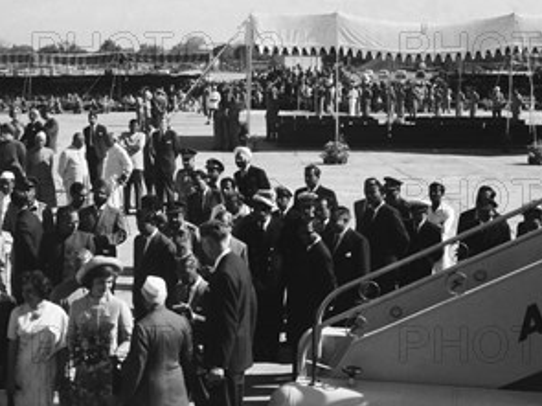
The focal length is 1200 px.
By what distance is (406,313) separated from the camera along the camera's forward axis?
8.69 metres

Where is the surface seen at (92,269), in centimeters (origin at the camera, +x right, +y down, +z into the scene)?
(-116, 43, 773)

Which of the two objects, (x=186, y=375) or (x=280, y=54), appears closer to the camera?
(x=186, y=375)

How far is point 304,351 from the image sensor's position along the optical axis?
348 inches

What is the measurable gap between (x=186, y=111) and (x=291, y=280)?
134 ft

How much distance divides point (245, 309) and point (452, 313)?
4.56 feet

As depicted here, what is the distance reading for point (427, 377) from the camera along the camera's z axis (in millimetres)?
8183

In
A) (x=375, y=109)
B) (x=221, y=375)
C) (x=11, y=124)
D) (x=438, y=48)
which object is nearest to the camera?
(x=221, y=375)

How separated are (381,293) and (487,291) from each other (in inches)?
127

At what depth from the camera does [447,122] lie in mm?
32433

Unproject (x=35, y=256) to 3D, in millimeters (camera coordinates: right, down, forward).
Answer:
(-2112, 477, 10671)

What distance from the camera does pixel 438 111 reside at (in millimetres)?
41788

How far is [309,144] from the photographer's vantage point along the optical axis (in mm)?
31946

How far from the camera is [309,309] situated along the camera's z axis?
9956 millimetres

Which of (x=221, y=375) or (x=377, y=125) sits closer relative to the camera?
(x=221, y=375)

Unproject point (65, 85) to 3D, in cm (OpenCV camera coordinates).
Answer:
(-1091, -623, 6333)

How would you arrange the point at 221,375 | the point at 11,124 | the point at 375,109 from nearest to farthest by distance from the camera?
the point at 221,375 < the point at 11,124 < the point at 375,109

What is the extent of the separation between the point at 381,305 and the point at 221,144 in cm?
2289

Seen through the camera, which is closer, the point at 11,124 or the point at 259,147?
the point at 11,124

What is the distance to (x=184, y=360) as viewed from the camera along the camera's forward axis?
25.1 feet

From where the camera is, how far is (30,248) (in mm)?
10632

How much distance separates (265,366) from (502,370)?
3.43 metres

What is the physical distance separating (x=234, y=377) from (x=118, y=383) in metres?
0.78
